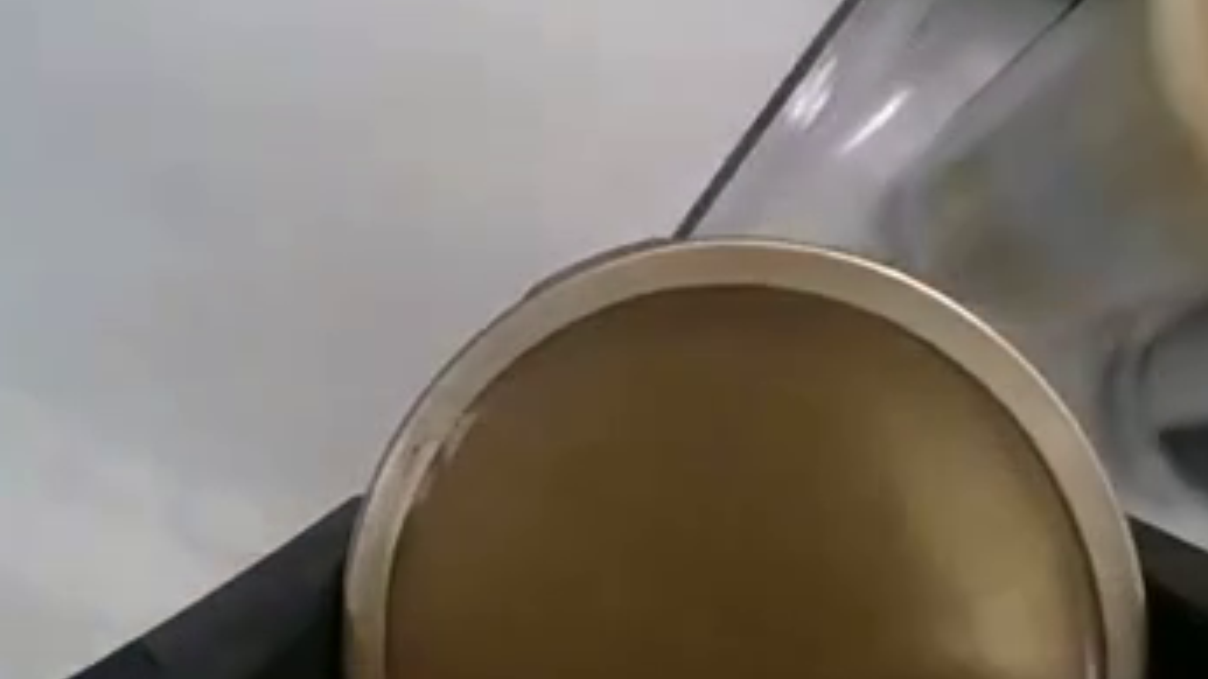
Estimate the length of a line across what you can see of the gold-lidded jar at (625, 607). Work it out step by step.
True size ≈ 5.6 cm
Endpoints: (348, 607), (1139, 607)
Apparent size = 1139 − 348 = 791 px
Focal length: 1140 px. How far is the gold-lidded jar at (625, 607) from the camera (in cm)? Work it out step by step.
Depth = focal length × true size ÷ apparent size = 1140 × 5.6 ÷ 791 = 8.1 cm
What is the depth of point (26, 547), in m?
0.240
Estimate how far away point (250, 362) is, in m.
0.252
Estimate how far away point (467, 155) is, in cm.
26.5
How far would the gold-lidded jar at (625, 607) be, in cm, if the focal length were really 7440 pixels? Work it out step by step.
Depth = focal length × true size ÷ apparent size = 7440 × 5.6 ÷ 791 = 52.7 cm
